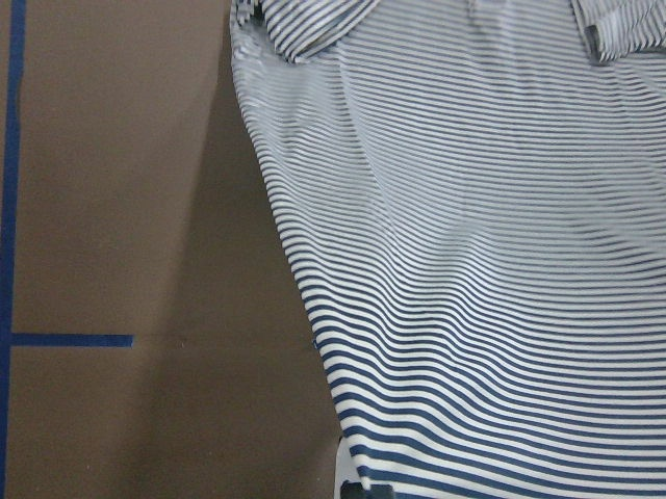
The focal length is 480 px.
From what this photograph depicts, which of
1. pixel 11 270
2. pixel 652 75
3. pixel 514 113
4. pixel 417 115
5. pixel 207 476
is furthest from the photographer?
pixel 652 75

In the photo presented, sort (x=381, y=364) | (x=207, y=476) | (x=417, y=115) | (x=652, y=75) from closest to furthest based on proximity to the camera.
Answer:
(x=381, y=364)
(x=207, y=476)
(x=417, y=115)
(x=652, y=75)

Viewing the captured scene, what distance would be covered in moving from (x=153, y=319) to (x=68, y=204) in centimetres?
10.9

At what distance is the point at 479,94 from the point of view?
1.433ft

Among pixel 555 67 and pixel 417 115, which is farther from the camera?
pixel 555 67

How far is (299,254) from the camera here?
0.24 m

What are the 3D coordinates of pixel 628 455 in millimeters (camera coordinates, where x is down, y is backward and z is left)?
(103, -243, -149)

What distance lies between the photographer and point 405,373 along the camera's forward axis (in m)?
0.23

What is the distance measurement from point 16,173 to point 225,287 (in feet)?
0.58

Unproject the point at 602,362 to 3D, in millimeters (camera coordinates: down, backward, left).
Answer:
(68, -299, -166)

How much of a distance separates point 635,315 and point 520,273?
7.9 centimetres

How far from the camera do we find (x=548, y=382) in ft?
0.92

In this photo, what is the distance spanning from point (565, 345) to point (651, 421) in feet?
0.20

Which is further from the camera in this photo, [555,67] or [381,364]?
[555,67]

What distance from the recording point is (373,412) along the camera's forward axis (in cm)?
19.6

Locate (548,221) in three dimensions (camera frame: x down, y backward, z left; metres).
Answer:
(-0.024, -0.381, -0.170)

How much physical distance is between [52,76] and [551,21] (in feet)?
1.42

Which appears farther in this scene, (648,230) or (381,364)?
(648,230)

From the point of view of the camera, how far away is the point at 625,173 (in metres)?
0.43

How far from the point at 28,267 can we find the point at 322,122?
0.25 meters

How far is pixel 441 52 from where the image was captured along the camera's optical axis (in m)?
0.43

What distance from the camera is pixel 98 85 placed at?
0.37 meters

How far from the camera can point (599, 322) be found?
32.2 cm
